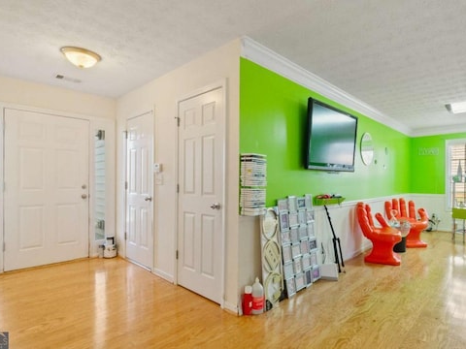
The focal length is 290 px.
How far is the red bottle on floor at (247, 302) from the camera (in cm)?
265.0
